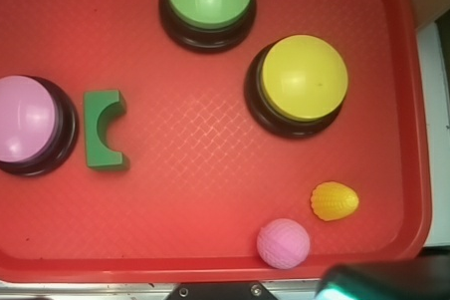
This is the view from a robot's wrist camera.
Is the pink button located at (15,120) down or up from the yellow corn toy located at (334,200) as it appears in the image?
(a) up
(b) down
-> a
To get to the red tray located at (191,246), must the yellow corn toy located at (334,200) move right or left in the picture?
(a) left
(b) right
-> a
in this photo, which way does the green block located at (104,132) have to slide to end up at the pink button located at (15,120): right or left?
(a) left
(b) right
-> a
Which way, left or right, should the green block located at (104,132) be dragged across the image to reach the little pink ball located at (284,244)?
(a) left
(b) right
-> b
Moving the red tray located at (191,246) toward the yellow corn toy located at (334,200): up or down, as seen in the picture?
(a) up
(b) down
-> a
In this gripper camera view, is the little pink ball located at (284,244) narrow enough to fit between fingers that open to 4 in?
(a) No
(b) Yes
-> b
